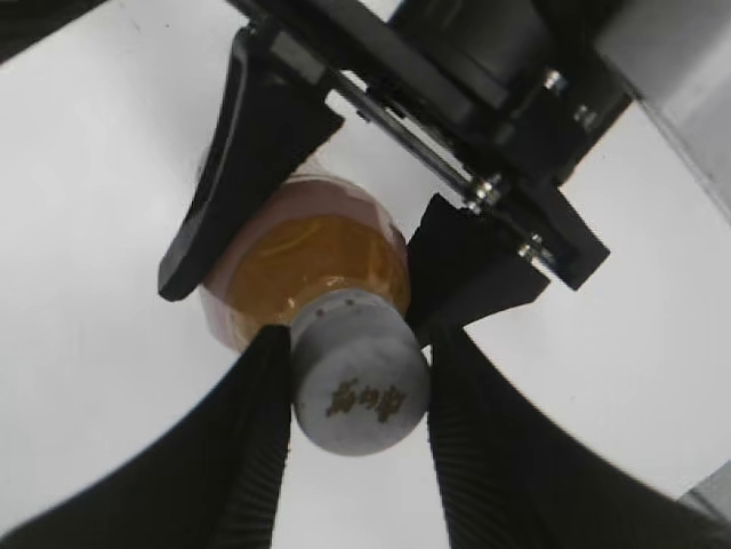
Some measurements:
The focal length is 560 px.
How far are the pincers' tips from the cap at 360,383 in centimeters? Answer: 1.3cm
